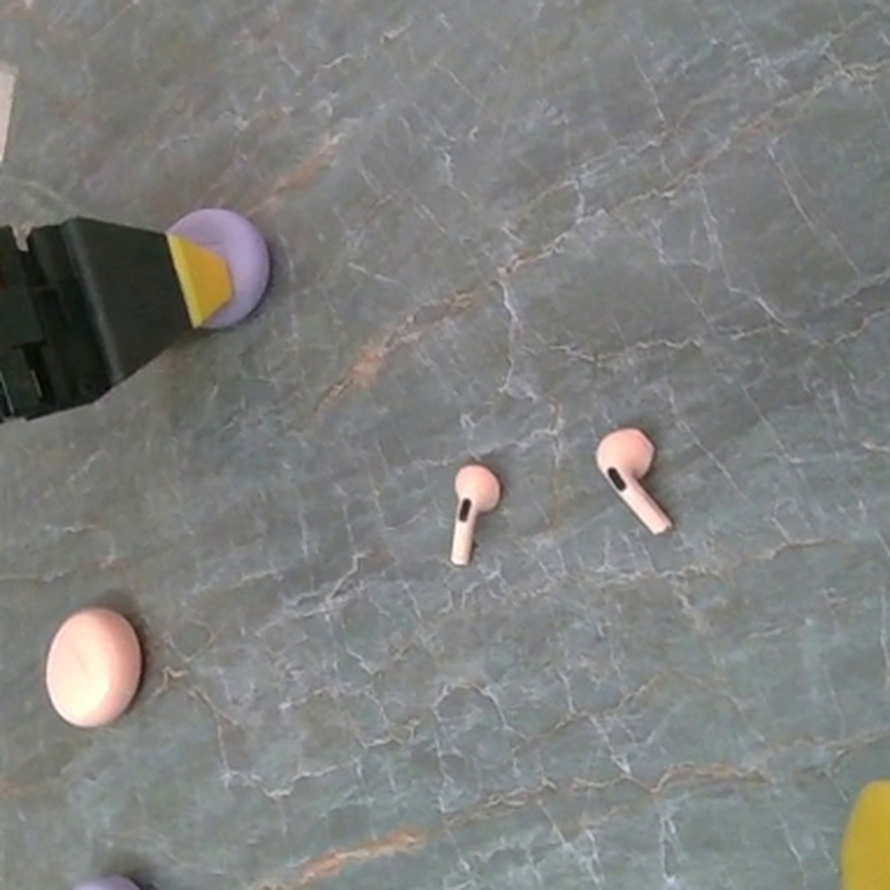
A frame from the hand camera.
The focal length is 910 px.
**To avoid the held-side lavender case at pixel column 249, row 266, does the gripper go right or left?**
Right.

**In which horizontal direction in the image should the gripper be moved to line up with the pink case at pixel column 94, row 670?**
Left.

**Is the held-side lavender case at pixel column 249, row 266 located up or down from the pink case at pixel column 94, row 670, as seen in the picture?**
Up.

